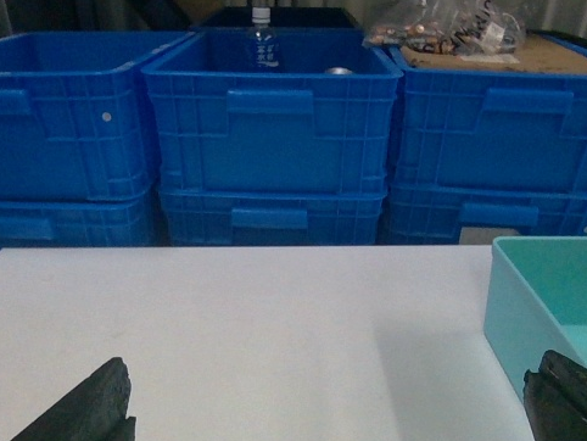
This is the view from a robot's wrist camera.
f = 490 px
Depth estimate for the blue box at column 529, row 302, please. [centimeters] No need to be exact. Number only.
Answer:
37
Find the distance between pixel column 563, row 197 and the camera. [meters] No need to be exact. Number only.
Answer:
0.67
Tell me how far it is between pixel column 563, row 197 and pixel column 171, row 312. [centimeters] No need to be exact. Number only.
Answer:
54
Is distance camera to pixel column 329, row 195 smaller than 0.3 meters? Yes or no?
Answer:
No
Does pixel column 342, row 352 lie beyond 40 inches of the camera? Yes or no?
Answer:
No
